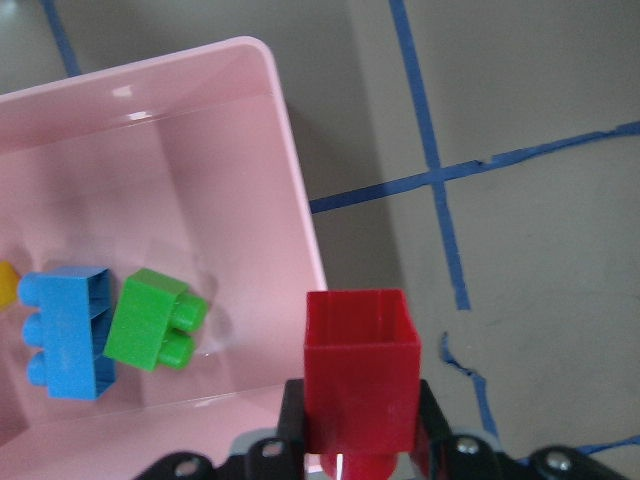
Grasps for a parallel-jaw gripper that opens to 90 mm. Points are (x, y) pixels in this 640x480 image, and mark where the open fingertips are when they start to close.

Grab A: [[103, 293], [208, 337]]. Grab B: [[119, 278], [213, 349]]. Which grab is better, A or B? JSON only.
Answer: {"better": "B", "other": "blocked"}

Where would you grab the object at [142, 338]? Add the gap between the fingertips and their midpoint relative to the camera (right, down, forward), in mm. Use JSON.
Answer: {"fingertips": [[129, 266], [188, 367]], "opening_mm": 90, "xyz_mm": [-124, 59, 355]}

